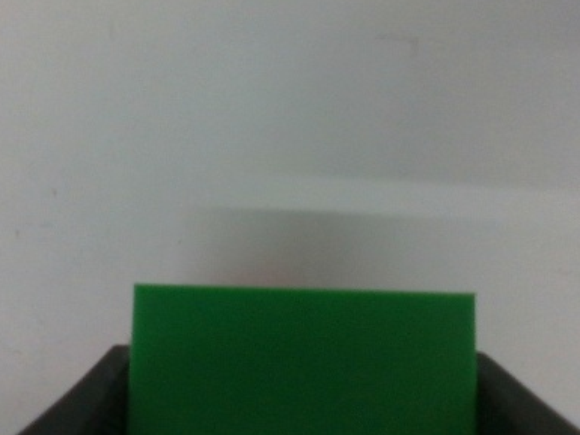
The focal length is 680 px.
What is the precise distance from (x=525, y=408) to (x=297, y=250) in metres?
0.15

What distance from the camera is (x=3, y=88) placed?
0.25 meters

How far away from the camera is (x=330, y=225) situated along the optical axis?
24.9 centimetres

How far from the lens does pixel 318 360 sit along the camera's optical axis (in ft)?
0.34

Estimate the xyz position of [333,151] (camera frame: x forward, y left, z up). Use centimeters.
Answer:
(25.4, -1.6, 2.5)

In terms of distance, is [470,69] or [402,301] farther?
[470,69]

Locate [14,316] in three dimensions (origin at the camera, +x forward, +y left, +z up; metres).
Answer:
(0.237, 0.098, -0.035)

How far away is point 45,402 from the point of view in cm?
23.3

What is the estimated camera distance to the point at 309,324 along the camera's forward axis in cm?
10.3

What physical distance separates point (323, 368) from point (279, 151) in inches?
6.23

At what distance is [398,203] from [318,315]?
154 millimetres

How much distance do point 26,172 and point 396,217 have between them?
5.40 inches

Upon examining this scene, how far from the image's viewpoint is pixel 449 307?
213 mm

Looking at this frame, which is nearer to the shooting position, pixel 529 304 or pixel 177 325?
pixel 177 325

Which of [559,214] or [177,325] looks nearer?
[177,325]

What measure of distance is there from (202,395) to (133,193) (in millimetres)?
157

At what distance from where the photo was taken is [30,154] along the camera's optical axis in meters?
0.25

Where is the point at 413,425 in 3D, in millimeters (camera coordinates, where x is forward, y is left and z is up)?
(103, -18, -31)

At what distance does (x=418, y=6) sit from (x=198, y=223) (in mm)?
118

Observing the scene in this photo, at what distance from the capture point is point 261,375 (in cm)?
10.1

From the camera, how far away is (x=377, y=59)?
0.856ft
